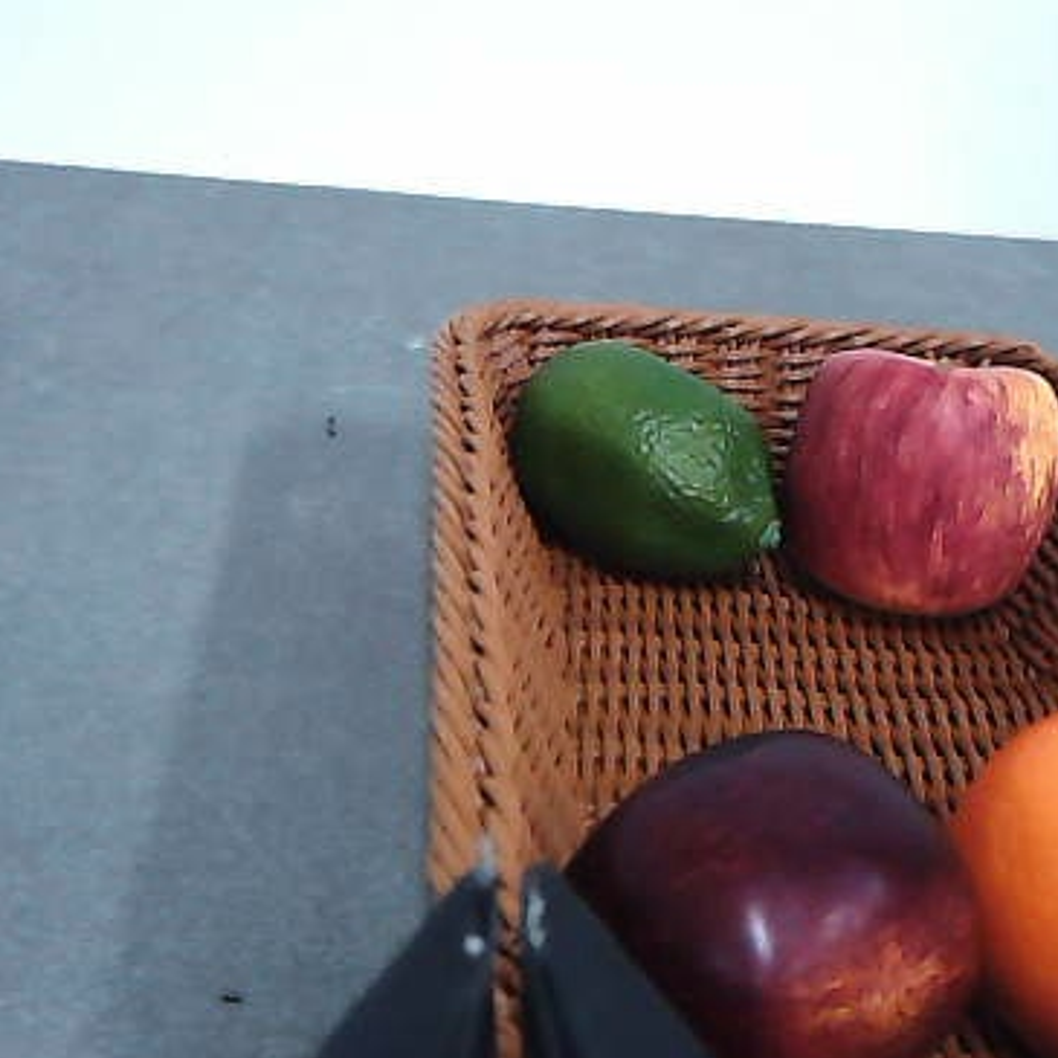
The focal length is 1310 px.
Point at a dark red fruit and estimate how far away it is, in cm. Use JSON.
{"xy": [789, 902], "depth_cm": 19.9}
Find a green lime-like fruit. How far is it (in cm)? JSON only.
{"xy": [650, 459], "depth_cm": 34.6}
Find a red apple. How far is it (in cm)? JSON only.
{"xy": [926, 479], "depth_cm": 33.2}
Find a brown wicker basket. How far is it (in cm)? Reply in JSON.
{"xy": [514, 653], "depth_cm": 25.8}
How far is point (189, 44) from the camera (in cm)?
65.4
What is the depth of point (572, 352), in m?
0.377
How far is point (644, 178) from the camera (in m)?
0.708
